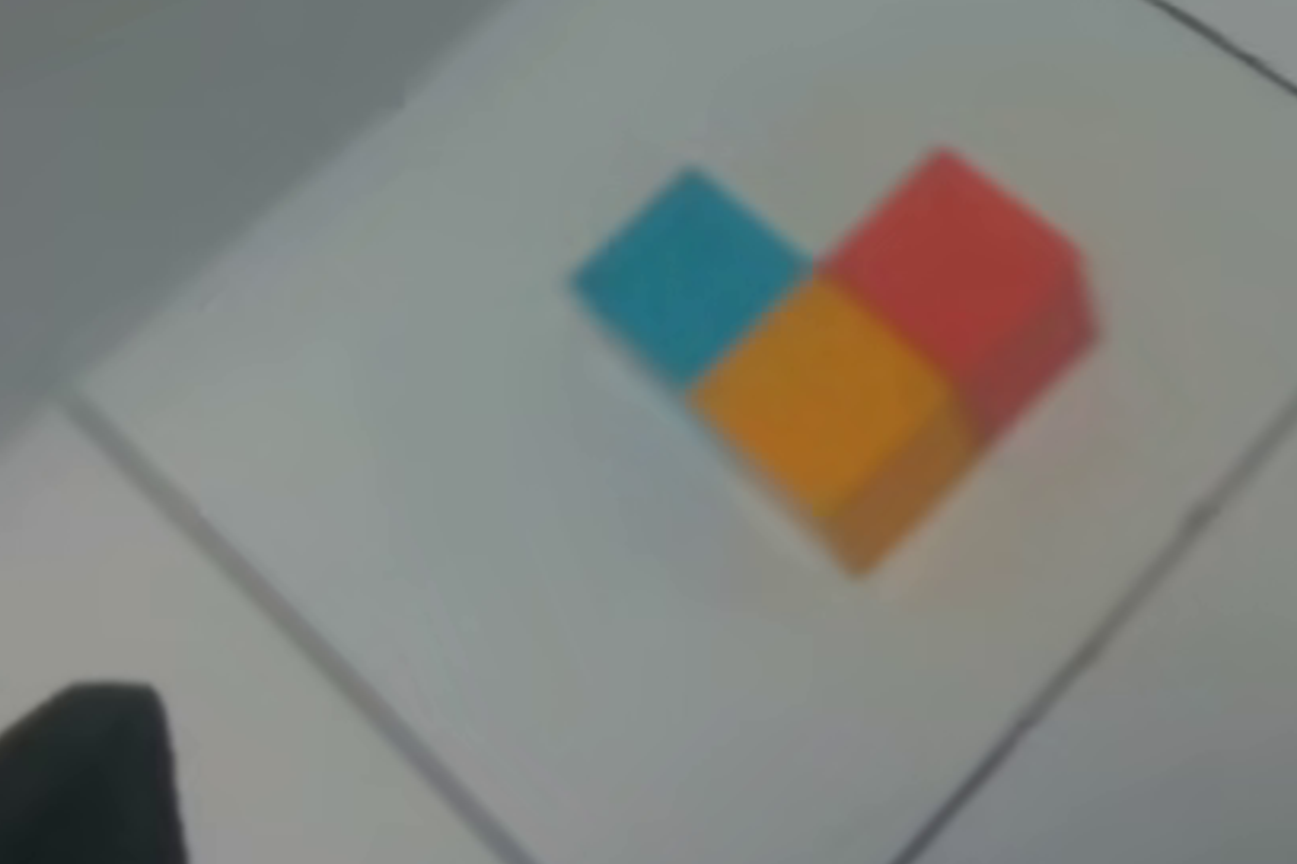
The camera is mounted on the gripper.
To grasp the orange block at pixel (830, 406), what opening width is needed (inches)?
Roughly 2.2in
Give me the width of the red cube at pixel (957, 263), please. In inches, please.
Roughly 2.1in
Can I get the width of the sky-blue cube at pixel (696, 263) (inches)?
Roughly 1.6in
